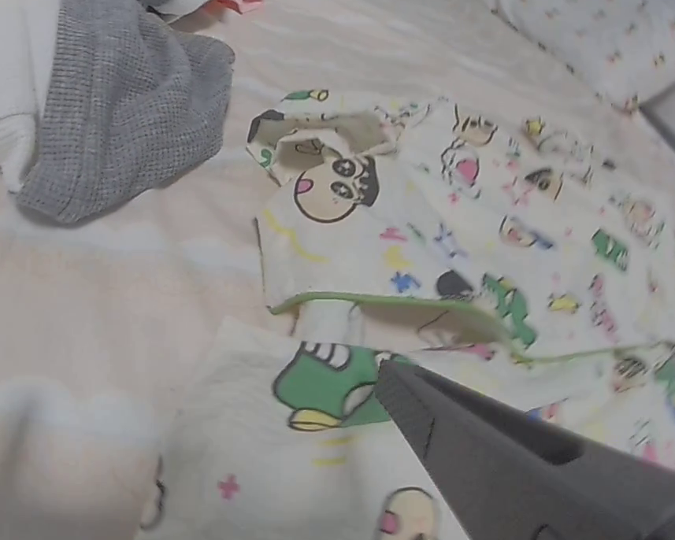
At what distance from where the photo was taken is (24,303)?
0.127m

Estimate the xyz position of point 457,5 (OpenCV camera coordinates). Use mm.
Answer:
(325, -588, 869)

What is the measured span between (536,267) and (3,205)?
314mm

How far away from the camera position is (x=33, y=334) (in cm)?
12.3

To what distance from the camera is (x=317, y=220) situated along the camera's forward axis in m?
0.180

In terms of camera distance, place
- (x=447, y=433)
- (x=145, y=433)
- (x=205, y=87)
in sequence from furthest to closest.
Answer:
(x=205, y=87) → (x=145, y=433) → (x=447, y=433)

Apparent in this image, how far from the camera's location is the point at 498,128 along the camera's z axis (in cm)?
35.2

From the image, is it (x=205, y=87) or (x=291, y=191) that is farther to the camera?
(x=205, y=87)

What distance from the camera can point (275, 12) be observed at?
15.99 inches

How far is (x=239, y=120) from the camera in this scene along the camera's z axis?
0.243m

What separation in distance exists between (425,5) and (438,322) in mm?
789

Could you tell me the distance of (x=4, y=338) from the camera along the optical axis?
116mm

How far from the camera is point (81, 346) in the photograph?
131 mm

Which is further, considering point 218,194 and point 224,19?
point 224,19

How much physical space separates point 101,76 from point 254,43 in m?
0.214

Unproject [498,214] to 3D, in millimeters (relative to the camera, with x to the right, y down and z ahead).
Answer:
(115, -35, 300)

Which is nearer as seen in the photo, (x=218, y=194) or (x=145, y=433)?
(x=145, y=433)

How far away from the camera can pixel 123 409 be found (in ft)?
0.418

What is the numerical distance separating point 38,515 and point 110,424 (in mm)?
38

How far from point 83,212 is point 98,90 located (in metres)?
0.060

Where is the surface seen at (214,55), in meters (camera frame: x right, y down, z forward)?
(-0.076, -0.143, 0.240)

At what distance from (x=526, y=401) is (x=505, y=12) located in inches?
43.20

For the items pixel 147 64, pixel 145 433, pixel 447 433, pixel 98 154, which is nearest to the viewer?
pixel 447 433
